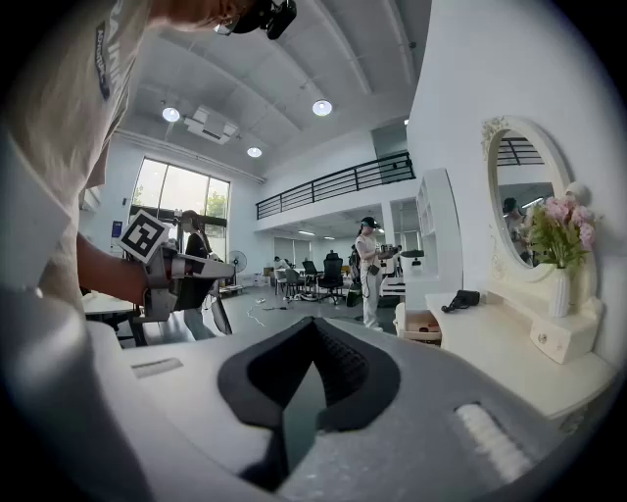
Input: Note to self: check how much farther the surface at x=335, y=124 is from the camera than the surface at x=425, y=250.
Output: roughly 2.20 metres
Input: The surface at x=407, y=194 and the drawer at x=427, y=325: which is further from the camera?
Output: the surface at x=407, y=194
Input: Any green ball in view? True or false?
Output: false
